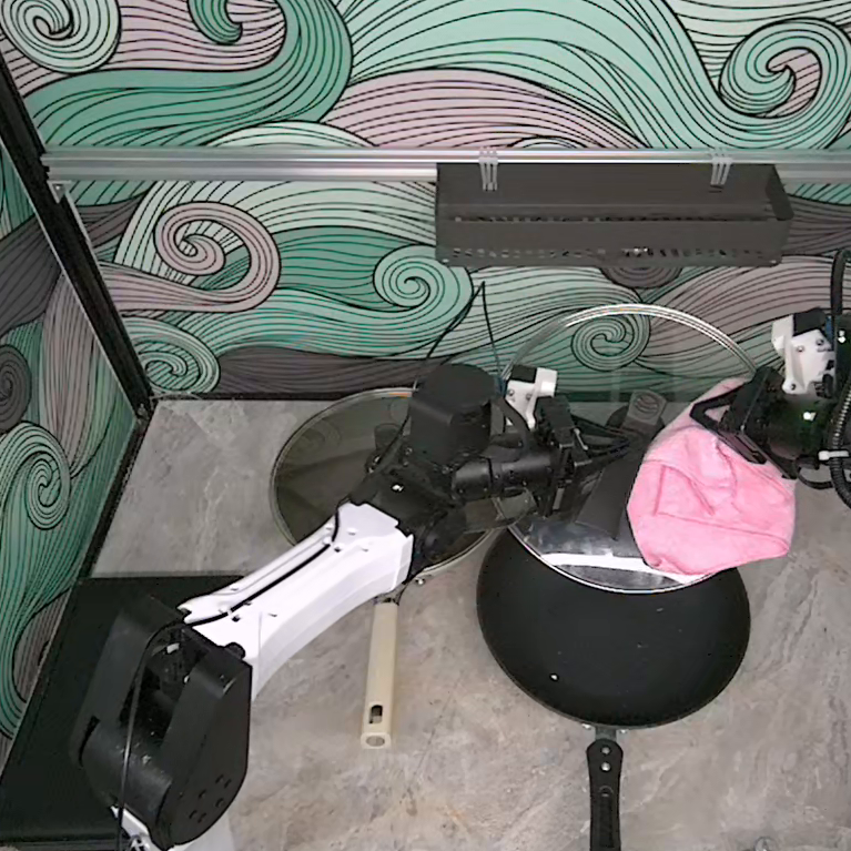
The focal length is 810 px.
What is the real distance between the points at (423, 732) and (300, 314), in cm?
62.7
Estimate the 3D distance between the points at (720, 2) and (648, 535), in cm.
56.3
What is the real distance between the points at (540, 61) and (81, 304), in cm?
69.0
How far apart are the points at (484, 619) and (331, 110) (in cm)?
61.6
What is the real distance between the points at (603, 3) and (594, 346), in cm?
48.0
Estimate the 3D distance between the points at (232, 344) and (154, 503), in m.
0.257
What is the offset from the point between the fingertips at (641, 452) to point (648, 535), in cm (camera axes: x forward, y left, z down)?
2.0, -1.0, 8.0
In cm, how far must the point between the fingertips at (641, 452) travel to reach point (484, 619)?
28.1
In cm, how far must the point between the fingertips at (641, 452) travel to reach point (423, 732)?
40.9
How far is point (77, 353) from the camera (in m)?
1.098
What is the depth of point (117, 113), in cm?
93.8
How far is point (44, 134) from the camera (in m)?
0.956
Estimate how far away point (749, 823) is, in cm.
83.7
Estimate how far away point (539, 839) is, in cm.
83.1
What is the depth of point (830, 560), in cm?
105.4
